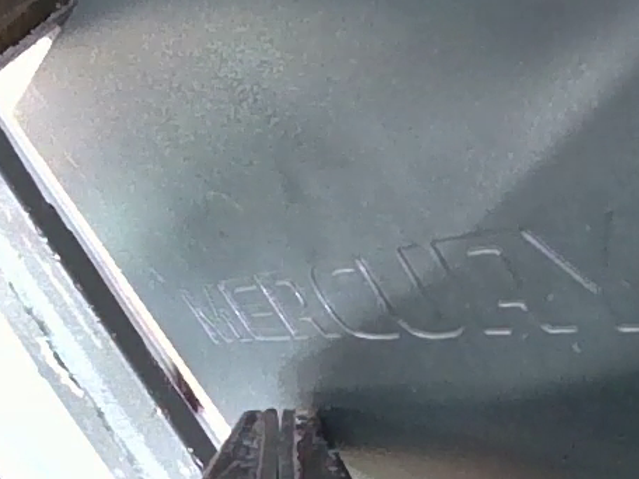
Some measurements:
depth order the point at <449, 86> vs the point at <314, 294> - farther = the point at <314, 294>
range the point at <449, 86> to the point at <227, 195> = 48 millimetres
nearer of the point at <332, 161> and the point at <380, 418> = the point at <332, 161>
the point at <66, 81> distance to camera = 139 millimetres
3D dist the point at <332, 161> to the point at <325, 416> = 50 millimetres
the point at <227, 195> observed depth = 118 millimetres
